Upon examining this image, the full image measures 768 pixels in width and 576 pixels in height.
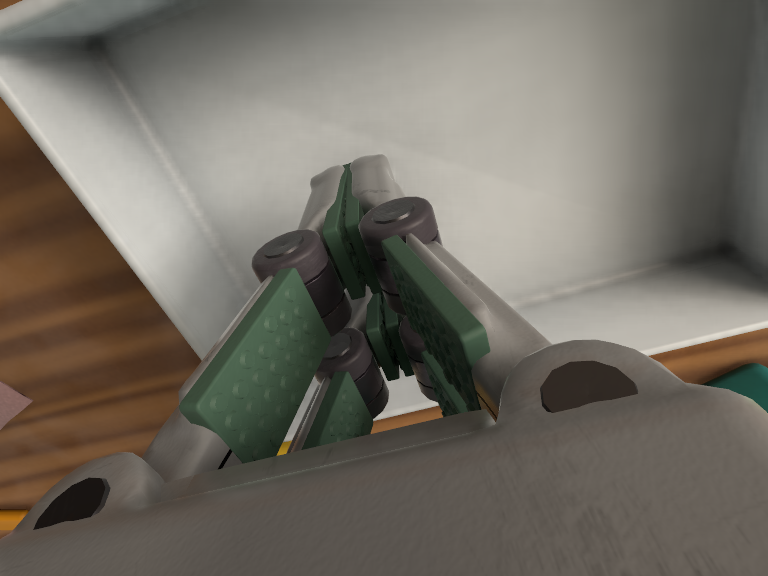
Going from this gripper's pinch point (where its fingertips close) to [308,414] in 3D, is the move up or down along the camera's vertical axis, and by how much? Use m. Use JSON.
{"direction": "down", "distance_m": 0.038}

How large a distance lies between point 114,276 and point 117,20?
4.21 inches

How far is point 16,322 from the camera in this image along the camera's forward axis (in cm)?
20.0

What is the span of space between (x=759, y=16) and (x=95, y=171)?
215 millimetres

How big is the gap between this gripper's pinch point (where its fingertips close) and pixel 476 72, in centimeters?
7.4

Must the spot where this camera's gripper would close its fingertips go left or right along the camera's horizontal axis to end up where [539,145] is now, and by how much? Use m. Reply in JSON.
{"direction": "right", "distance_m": 0.062}

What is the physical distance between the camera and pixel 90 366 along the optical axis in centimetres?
21.7

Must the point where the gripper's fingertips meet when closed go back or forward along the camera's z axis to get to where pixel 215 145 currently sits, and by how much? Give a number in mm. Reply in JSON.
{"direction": "forward", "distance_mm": 25}

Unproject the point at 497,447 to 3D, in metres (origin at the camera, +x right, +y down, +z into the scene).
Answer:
(0.009, 0.013, 0.035)

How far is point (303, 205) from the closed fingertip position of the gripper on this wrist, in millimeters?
54

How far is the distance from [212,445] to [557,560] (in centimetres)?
4.7

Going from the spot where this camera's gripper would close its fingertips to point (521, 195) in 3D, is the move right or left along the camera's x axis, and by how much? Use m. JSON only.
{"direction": "right", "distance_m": 0.059}

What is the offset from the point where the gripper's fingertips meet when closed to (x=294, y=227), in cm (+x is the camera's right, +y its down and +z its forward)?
(-3.4, -1.5, 4.4)

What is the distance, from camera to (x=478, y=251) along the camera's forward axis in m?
0.181

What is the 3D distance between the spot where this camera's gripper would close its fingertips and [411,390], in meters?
0.071

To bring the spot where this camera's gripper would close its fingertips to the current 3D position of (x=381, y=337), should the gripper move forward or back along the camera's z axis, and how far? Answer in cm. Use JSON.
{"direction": "back", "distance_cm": 2.0}

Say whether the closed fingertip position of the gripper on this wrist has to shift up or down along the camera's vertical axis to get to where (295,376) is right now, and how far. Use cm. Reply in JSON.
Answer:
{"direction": "down", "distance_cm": 2.7}

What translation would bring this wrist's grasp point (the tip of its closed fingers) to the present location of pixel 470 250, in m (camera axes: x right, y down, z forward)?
(0.041, -0.006, 0.052)

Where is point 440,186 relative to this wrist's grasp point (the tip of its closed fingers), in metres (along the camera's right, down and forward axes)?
(0.026, -0.030, 0.036)

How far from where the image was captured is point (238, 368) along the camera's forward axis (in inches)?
2.52
